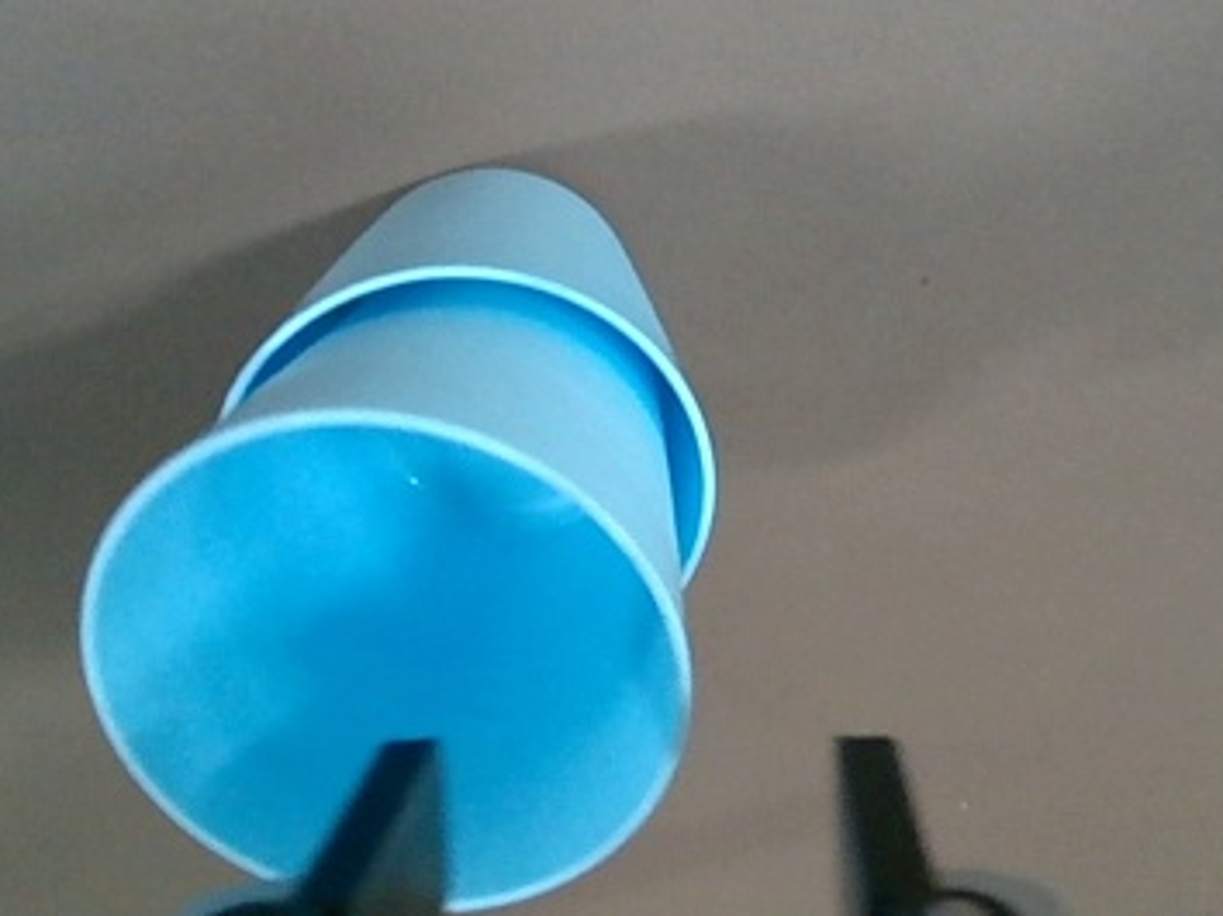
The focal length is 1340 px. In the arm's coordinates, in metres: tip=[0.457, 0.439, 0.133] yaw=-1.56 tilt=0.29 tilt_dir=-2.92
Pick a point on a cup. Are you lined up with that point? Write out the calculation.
Cup: pixel (433, 527)
Going straight down, the gripper lands at: (641, 748)
Error right in the image ≈ -0.038 m
Error up in the image ≈ -0.017 m (measured in the arm's xy plane; from this camera angle, the point appears above the landing spot)
Image right, in the arm's axes = (cos(yaw), sin(yaw)) = (cos(-1.56), sin(-1.56)) = (0.011, -1.000)
Image up, in the arm's axes = (-sin(yaw), cos(yaw)) = (1.000, 0.011)
Move = error right × image right + error up × image up = -0.038 × (0.011, -1.000) + (-0.017) × (1.000, 0.011) = (-0.017, 0.038) m
New position = tip + move = (0.457, 0.439) + (-0.017, 0.038) = (0.440, 0.477) m
Distance to move = √((-0.017)² + 0.038²) = 0.042 m
Lined up (within 0.02 m)? 0.042 ≥ 0.02, so no
